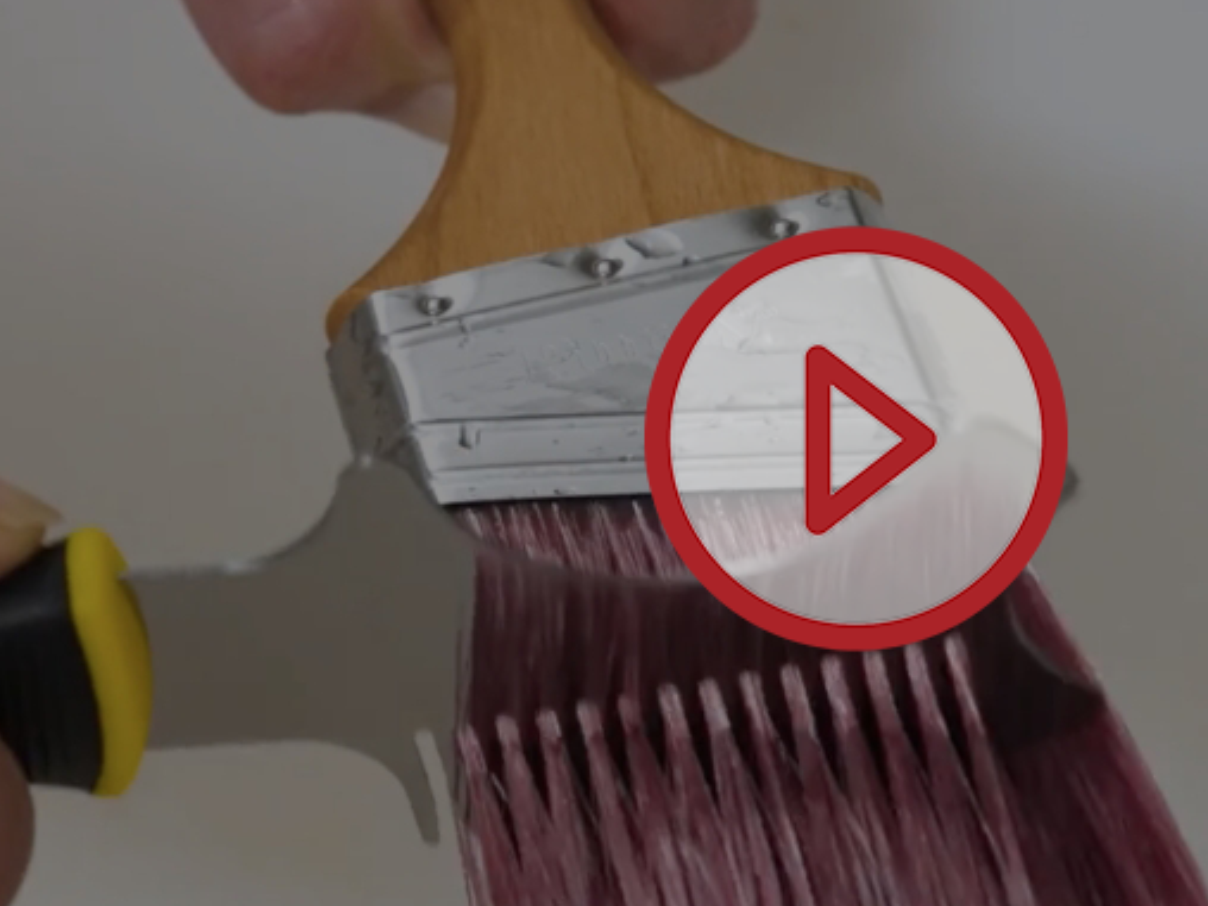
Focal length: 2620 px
The range from the camera to the paintbrush bristles seen at column 809, row 897 is 33 cm.
The depth of the metal ferrule is 33 cm.
The picture puts the yellow grip seen at column 110, row 652 at a depth of 31 cm.
Along the camera's viewing axis, the wooden paintbrush handle seen at column 543, row 96 is 35 cm out.
The actual distance between the yellow grip seen at column 110, row 652 and the wooden paintbrush handle seen at column 543, row 96 is close to 9 cm.
As the crow flies, the metal ferrule seen at column 595, row 365 to the paintbrush bristles seen at column 809, row 897 is 7 cm.
In camera coordinates, the spot at pixel column 902, row 719 has a depth of 33 cm.
